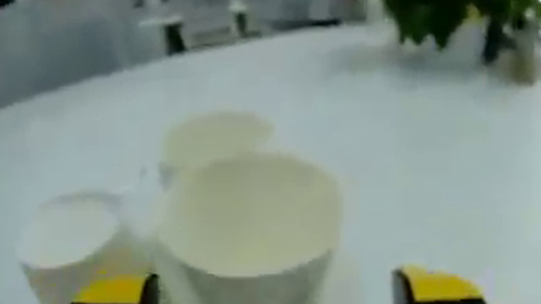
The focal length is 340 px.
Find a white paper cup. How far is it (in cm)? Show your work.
Location: (198, 141)
Endpoints: (161, 159), (261, 118)
Size in the image = √((261 − 161)² + (159 − 118)²) = 108 px
Actual size ≈ 6.6 cm
Distance from the camera = focal length × actual size ÷ size in the image = 340 × 6.6 ÷ 108 = 20.8 cm
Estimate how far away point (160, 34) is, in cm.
249.1
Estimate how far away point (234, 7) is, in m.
2.820
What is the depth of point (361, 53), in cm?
75.5
